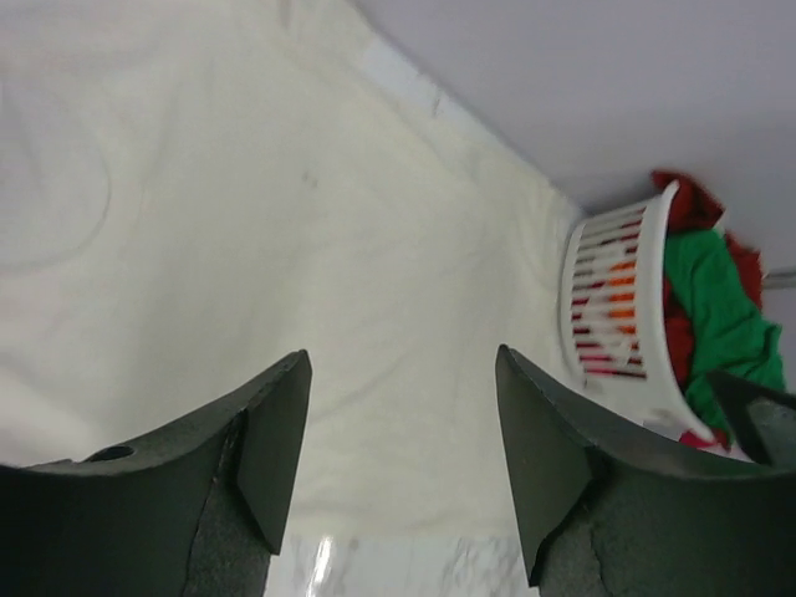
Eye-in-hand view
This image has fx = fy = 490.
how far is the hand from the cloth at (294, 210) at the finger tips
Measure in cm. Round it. About 34 cm straight-line.
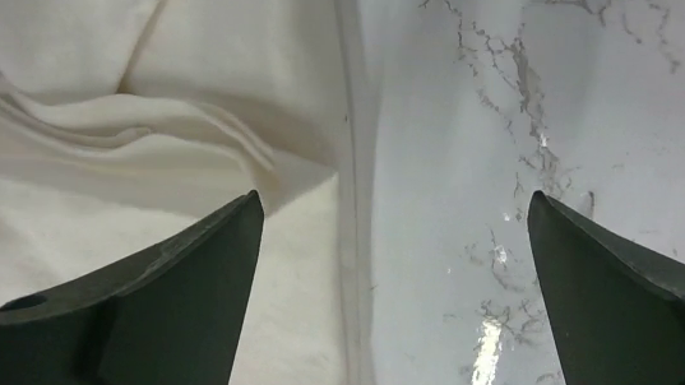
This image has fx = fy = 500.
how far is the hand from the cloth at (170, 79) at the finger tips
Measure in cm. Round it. About 10 cm straight-line.
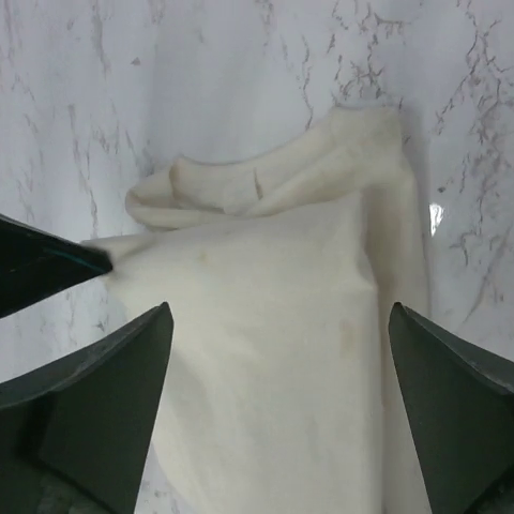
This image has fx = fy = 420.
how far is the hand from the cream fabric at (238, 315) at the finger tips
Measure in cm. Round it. About 11 cm straight-line.
